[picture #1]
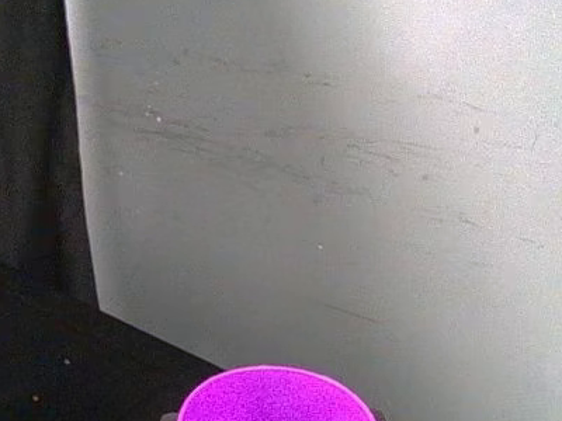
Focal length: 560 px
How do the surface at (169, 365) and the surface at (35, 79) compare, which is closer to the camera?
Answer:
surface at (169, 365)
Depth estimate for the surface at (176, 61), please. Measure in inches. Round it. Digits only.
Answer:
34
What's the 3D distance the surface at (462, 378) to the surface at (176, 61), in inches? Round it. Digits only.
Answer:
25
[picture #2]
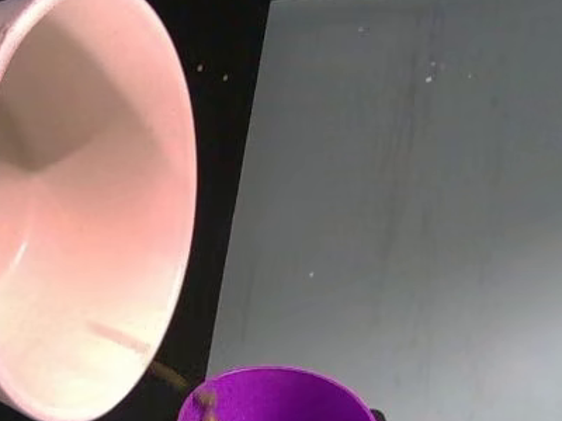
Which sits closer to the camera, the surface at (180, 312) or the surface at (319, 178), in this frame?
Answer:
surface at (180, 312)
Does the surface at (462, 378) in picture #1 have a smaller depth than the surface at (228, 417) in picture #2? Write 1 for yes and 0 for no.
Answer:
0
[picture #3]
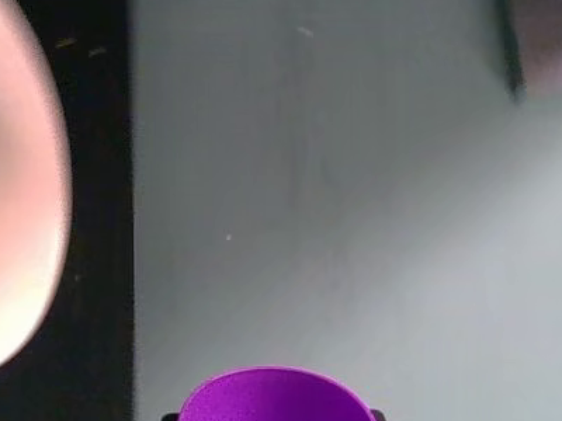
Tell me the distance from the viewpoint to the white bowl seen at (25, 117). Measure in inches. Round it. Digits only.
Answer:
9
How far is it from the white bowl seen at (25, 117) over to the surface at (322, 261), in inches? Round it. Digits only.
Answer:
24
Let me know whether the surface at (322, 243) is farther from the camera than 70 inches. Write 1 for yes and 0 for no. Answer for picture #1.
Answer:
0
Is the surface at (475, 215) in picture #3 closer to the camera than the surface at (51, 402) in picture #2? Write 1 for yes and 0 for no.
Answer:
0
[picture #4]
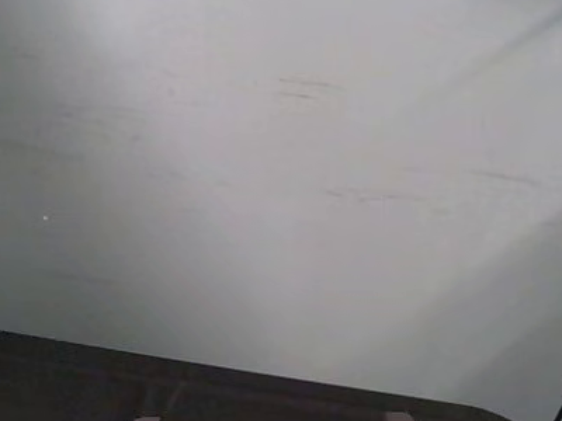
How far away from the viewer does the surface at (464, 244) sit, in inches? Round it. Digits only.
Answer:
32
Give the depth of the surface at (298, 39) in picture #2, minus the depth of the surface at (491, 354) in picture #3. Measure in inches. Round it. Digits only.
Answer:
7
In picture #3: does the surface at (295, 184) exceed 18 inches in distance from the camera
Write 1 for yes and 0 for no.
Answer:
1
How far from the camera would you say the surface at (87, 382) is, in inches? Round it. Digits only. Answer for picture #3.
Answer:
16
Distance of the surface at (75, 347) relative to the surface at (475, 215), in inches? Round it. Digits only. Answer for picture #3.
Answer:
23
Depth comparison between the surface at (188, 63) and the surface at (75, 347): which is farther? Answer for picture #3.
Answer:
surface at (188, 63)
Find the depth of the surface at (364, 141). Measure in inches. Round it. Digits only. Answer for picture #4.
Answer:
30
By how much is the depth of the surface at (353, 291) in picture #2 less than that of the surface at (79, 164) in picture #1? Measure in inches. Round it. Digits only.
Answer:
5
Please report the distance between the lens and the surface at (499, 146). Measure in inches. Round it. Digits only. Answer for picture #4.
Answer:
30
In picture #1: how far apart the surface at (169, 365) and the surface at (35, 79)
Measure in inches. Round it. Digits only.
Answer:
23
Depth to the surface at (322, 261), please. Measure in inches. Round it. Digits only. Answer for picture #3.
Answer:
32
